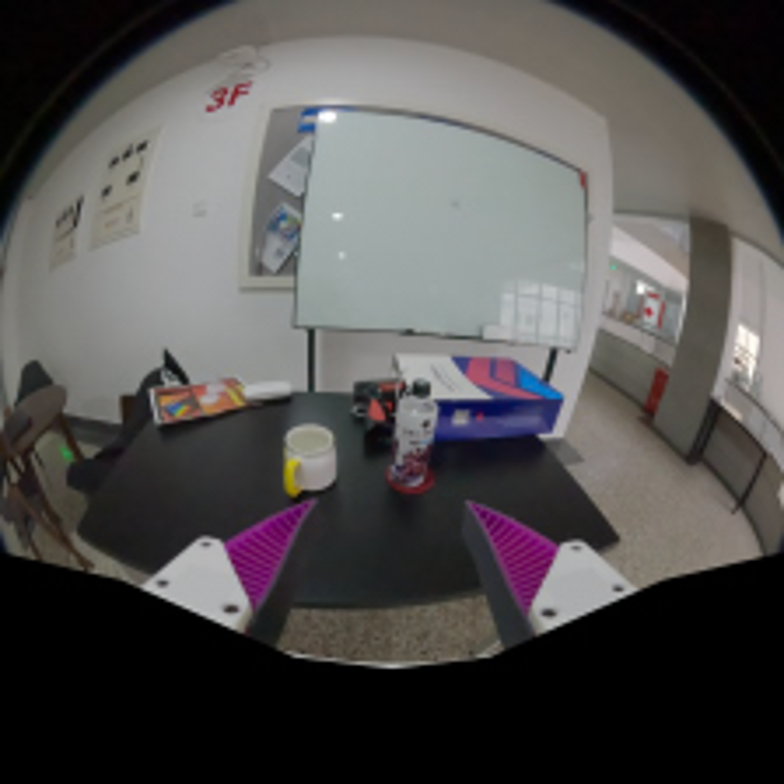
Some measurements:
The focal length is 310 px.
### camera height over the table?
Around 38.0 centimeters

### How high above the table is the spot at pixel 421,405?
Around 16.5 centimeters

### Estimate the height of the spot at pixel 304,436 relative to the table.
Around 7.2 centimeters

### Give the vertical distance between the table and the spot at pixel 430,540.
Around 0.0 centimeters

